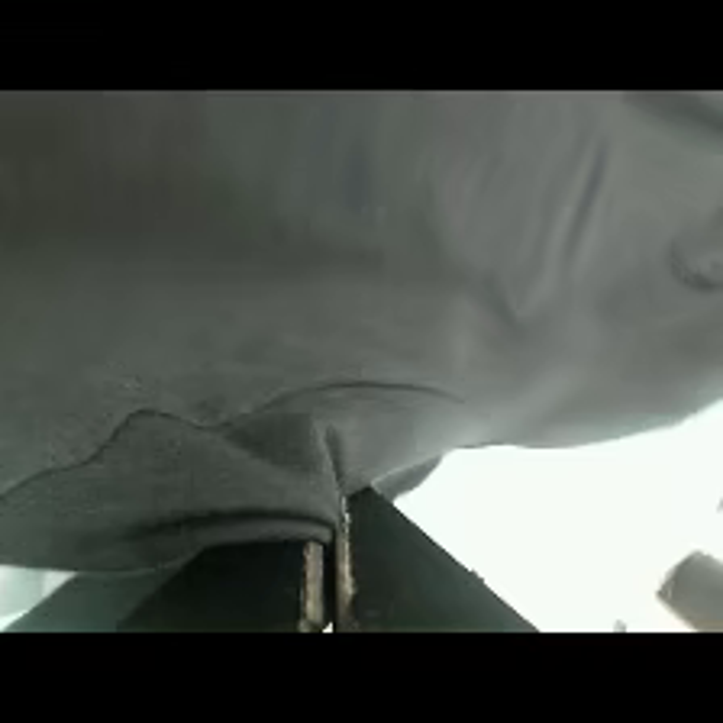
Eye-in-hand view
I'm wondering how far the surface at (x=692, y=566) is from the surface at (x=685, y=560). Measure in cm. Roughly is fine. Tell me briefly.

That's roughly 1 cm.

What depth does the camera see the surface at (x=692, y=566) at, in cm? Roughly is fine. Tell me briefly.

It's 70 cm away.

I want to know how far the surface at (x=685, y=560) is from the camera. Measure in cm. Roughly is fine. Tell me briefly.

That's 70 cm.

